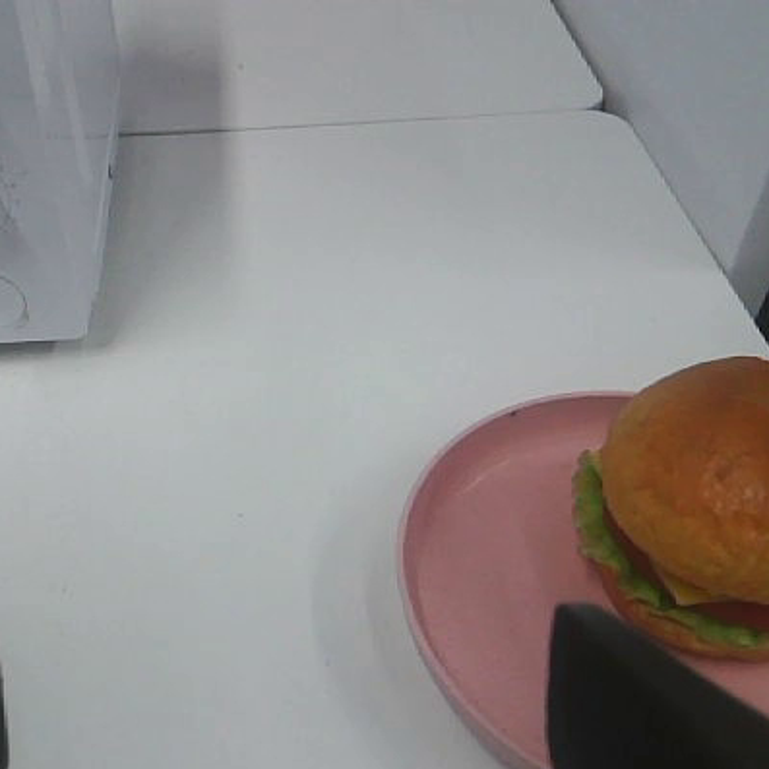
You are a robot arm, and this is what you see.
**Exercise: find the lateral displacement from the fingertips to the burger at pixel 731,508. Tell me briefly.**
Roughly 15.4 cm to the right.

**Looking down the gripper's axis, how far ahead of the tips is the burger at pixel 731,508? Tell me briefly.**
17.9 cm from the fingertips.

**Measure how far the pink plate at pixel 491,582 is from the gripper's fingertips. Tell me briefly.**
It measures 30.5 cm.

